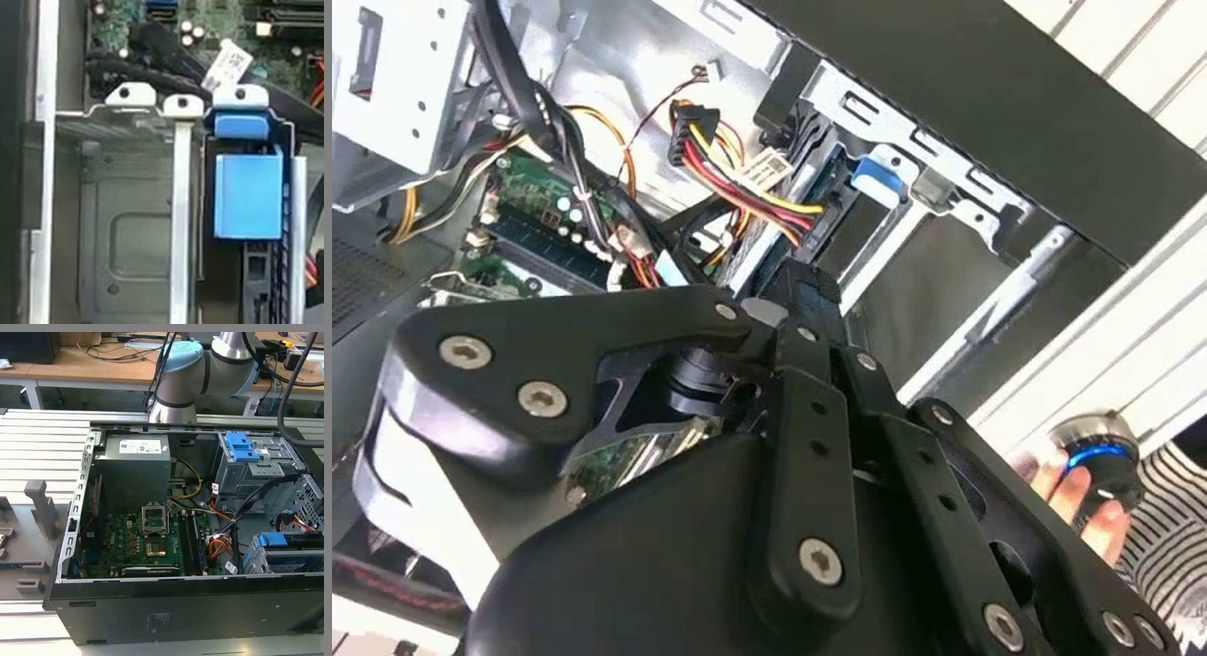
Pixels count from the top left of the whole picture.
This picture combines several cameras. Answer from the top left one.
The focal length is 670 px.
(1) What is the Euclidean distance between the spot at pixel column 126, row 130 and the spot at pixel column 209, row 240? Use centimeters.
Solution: 8.2 centimeters.
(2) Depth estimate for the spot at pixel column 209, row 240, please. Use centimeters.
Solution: 21.2 centimeters.
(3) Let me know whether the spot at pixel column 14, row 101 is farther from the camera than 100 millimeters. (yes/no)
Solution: Yes.
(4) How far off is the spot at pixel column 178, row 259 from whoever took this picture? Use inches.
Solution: 8.3 inches.
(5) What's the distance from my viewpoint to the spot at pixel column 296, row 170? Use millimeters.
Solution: 215 millimeters.
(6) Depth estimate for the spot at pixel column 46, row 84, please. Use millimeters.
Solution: 203 millimeters.
